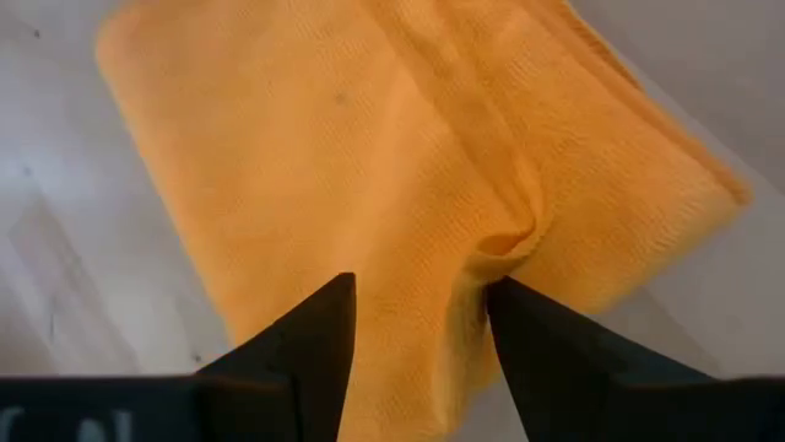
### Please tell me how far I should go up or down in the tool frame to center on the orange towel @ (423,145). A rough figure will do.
3 cm up

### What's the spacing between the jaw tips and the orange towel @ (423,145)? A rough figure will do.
5 cm

